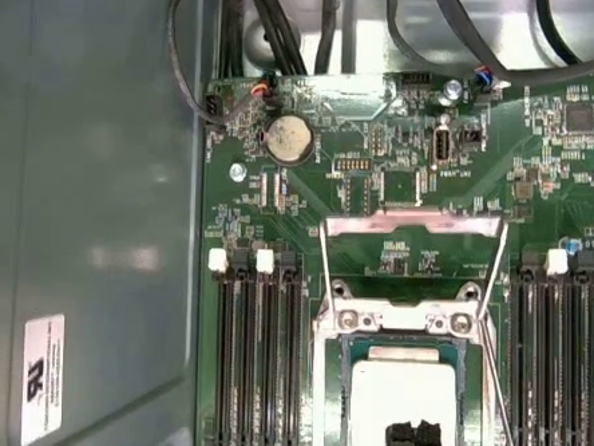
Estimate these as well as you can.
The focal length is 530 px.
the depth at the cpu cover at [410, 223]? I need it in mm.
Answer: 171 millimeters
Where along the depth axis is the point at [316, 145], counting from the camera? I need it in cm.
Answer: 23.6 centimeters
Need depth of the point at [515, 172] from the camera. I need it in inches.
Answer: 8.7 inches
